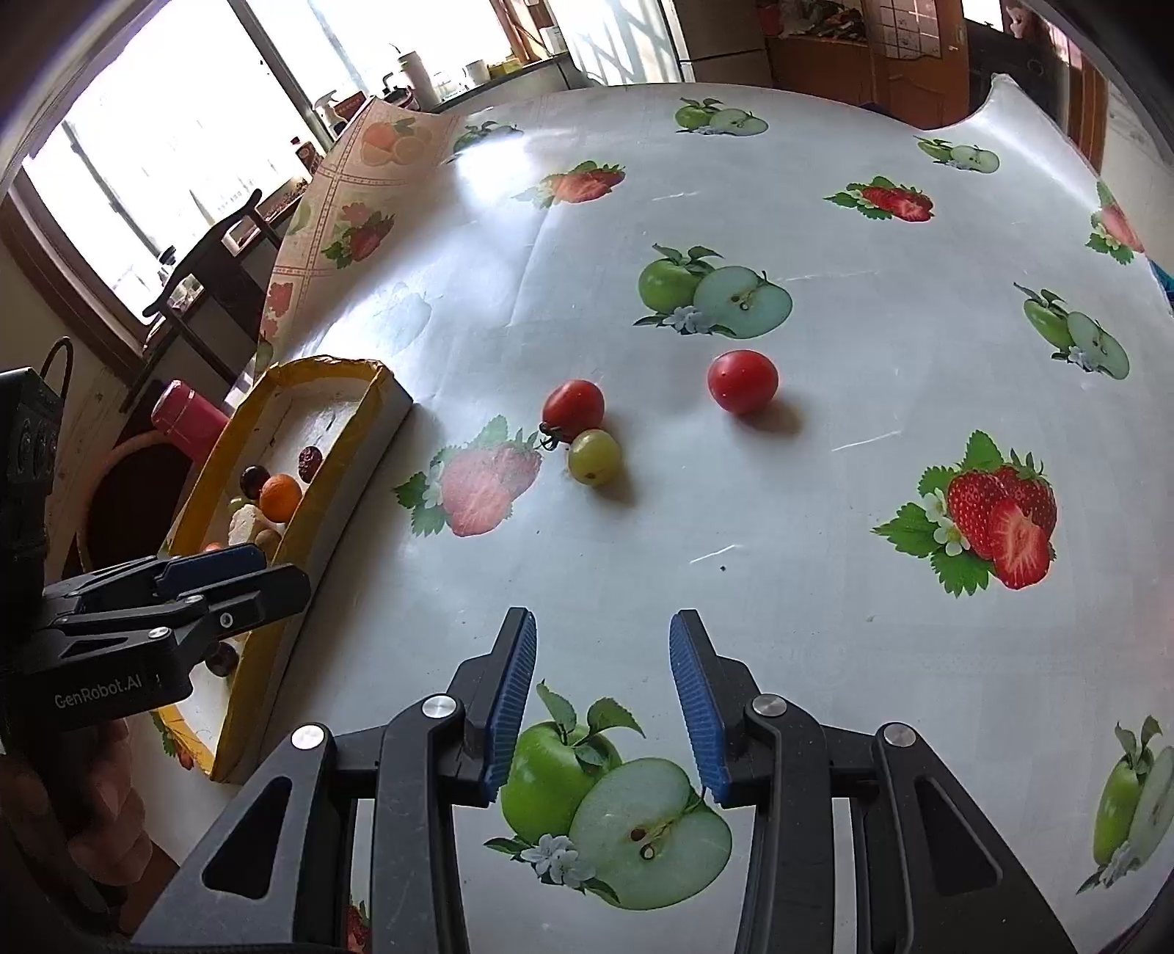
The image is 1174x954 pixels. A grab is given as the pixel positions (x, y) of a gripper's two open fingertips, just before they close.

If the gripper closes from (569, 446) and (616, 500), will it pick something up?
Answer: Yes

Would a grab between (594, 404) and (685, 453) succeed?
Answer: No

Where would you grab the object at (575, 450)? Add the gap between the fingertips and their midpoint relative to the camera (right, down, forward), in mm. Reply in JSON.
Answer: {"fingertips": [[556, 491], [642, 443]], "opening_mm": 46, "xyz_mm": [0, -18, 210]}

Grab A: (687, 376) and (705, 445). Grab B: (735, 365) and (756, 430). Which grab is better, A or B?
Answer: B

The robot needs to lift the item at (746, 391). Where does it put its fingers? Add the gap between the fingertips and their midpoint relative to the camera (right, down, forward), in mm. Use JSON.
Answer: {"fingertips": [[671, 389], [819, 410]], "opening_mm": 74, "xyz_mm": [68, -51, 201]}

